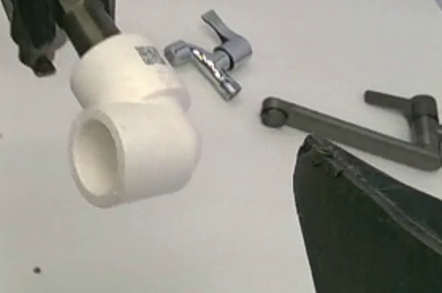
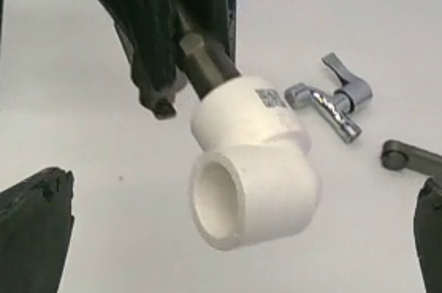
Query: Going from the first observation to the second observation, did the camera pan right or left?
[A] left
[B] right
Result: [A] left
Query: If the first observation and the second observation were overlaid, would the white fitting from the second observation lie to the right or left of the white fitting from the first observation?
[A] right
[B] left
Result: [A] right
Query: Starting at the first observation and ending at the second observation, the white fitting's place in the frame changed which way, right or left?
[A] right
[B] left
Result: [A] right
